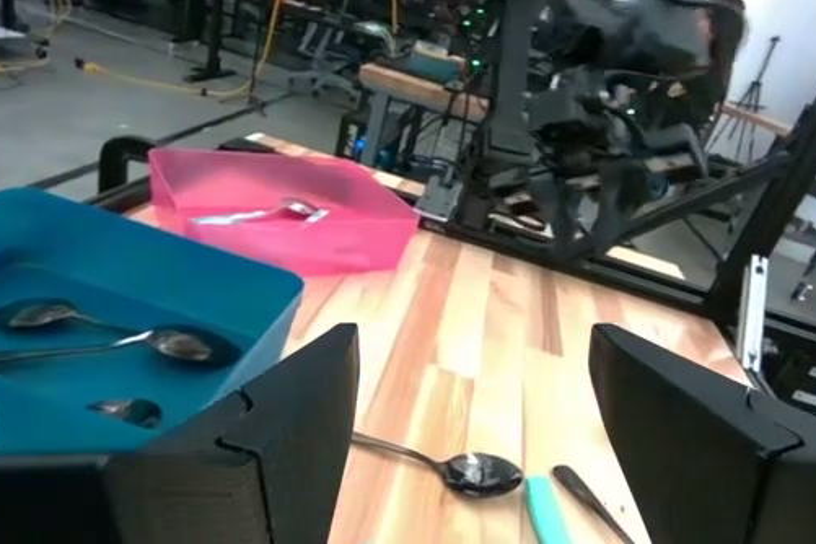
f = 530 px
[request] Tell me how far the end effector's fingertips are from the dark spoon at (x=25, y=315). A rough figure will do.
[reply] Looks like 40 cm.
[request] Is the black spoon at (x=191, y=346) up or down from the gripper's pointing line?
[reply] It's down in the gripper's frame.
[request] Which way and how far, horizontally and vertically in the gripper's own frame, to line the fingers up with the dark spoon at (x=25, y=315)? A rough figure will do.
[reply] Go 30 cm left and 11 cm down.
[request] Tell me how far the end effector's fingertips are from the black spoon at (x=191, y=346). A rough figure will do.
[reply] Looks like 34 cm.
